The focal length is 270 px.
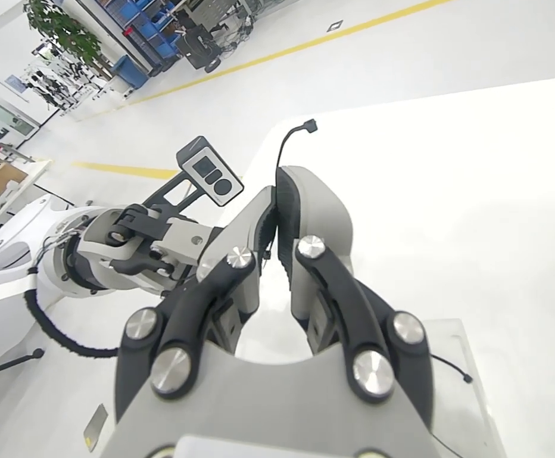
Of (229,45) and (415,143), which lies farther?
(229,45)

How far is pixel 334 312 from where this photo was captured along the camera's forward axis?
0.08 meters

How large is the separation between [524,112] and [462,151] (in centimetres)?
8.0

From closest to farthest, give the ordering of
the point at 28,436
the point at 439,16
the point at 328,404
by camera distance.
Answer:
the point at 328,404 → the point at 439,16 → the point at 28,436

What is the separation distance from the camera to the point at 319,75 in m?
1.83

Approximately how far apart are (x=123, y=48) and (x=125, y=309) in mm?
4723

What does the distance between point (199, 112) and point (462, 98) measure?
276.2 centimetres

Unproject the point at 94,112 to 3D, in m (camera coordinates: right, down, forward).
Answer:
(-3.698, -2.359, 4.947)

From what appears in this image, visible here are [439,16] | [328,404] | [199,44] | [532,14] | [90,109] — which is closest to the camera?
[328,404]

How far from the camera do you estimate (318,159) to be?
42.6cm

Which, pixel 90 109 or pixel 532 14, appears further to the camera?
pixel 90 109

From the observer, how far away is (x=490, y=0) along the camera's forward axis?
52.35 inches

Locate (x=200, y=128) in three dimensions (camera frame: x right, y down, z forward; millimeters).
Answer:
(-753, -987, 2435)

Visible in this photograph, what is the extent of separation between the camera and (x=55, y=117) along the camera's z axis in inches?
206.57

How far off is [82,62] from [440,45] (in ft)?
19.64

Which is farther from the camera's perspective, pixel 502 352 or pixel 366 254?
pixel 366 254

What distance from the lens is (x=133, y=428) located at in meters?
0.06

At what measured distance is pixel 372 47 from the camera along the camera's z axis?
66.00 inches

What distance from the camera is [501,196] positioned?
0.27 metres

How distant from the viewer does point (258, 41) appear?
2808 mm

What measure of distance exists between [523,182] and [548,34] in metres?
1.54

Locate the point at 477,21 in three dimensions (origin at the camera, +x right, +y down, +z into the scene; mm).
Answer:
(1120, -1165, 1310)

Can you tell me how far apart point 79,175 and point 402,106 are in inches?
171.95
